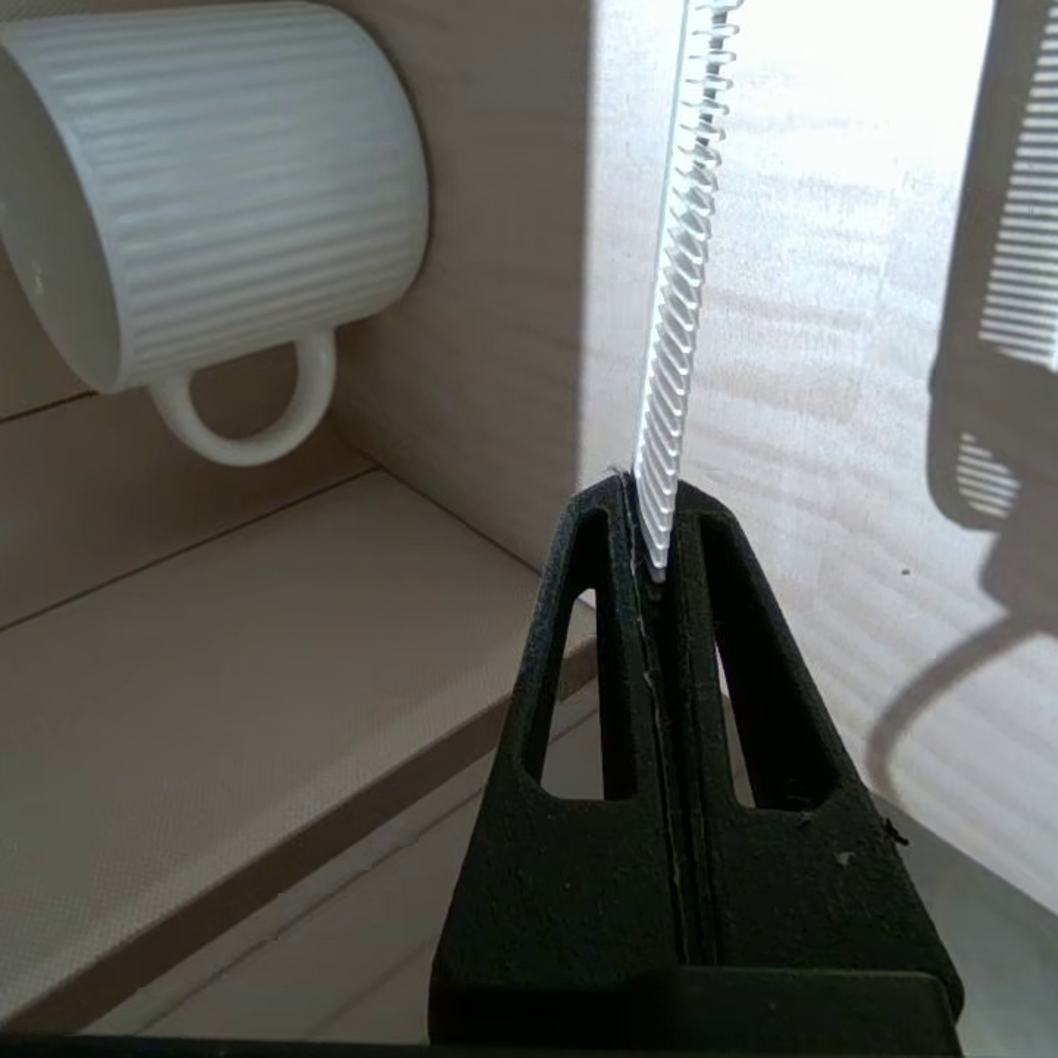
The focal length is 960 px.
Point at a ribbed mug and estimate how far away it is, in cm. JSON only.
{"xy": [209, 190], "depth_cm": 23.3}
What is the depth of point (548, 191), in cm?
24.3
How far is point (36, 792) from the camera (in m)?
0.240
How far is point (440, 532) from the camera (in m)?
0.334
